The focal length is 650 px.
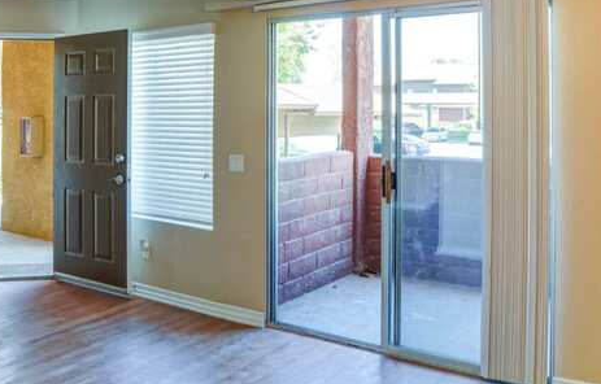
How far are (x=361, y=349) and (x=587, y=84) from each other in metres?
1.91

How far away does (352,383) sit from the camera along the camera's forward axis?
3.35 meters

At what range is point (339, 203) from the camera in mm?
5520

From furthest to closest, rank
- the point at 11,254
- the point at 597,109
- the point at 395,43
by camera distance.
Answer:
the point at 11,254 → the point at 395,43 → the point at 597,109

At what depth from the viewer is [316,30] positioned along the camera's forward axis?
14.9ft

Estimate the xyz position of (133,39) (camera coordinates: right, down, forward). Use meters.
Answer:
(-1.28, -1.16, 4.91)

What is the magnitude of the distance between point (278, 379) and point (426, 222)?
3.91 ft

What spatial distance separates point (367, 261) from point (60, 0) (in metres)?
3.38

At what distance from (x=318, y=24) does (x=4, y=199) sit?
16.5ft

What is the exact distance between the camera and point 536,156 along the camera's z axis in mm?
3198

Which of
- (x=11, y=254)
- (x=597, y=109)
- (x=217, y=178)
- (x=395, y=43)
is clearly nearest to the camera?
(x=597, y=109)

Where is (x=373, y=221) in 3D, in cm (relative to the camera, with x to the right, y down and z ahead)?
(63, 25, 564)

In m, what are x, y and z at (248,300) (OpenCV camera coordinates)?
(-0.35, 0.73, 4.35)

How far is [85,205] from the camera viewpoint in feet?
16.9

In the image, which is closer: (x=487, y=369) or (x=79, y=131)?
(x=487, y=369)

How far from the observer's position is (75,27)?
17.4 feet

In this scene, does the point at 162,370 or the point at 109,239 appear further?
the point at 109,239

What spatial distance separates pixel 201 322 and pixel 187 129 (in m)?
1.38

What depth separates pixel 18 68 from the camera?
7.22m

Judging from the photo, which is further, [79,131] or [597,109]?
[79,131]

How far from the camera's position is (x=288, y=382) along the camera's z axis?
11.0 ft

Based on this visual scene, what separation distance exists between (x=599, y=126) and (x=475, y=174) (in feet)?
2.11

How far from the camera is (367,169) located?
19.0 ft
